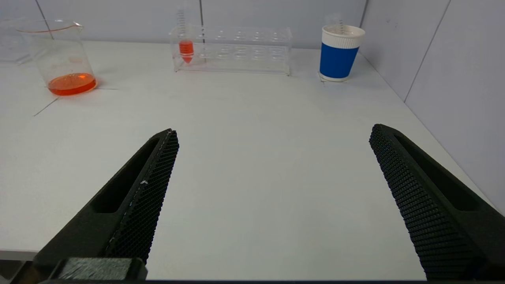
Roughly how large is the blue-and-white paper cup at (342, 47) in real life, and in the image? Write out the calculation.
Real span ≈ 11.0 cm
Edges: (340, 81), (344, 25)
Apparent span = √((344 − 340)² + (81 − 25)²) = 56 px
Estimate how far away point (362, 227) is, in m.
0.25
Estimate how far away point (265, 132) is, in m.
0.37
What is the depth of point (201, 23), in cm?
64.6
